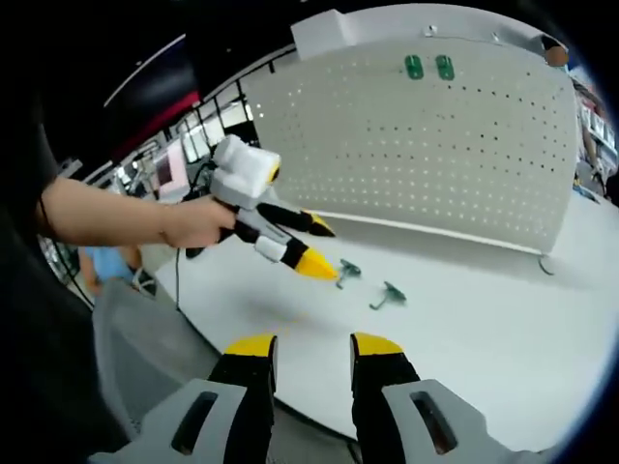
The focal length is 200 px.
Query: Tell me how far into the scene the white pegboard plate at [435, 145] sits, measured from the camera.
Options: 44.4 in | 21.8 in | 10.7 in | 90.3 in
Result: 10.7 in
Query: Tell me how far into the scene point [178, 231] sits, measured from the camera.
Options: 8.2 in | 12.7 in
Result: 8.2 in
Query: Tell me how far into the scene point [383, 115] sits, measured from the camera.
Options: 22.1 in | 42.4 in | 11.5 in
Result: 11.5 in
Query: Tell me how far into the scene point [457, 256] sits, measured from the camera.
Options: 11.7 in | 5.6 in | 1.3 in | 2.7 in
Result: 11.7 in
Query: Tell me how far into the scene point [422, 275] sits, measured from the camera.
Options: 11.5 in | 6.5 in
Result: 11.5 in
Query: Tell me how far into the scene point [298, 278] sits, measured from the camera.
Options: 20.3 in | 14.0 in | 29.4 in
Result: 14.0 in
